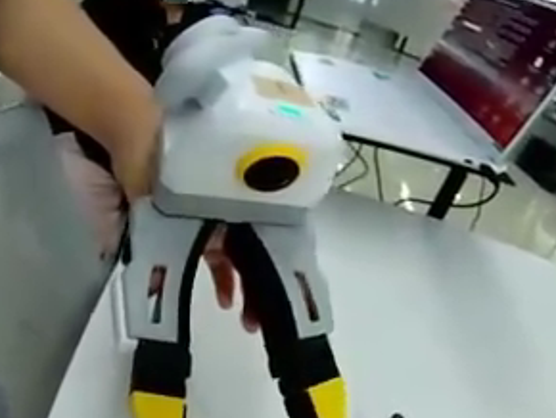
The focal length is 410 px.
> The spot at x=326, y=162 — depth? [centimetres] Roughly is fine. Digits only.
16
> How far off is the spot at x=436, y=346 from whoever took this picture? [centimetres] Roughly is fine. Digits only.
38
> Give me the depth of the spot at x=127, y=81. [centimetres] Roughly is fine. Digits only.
23
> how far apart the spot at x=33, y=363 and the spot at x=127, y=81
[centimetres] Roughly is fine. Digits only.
21
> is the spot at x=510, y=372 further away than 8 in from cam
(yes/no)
Yes
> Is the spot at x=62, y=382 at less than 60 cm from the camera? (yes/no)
Yes
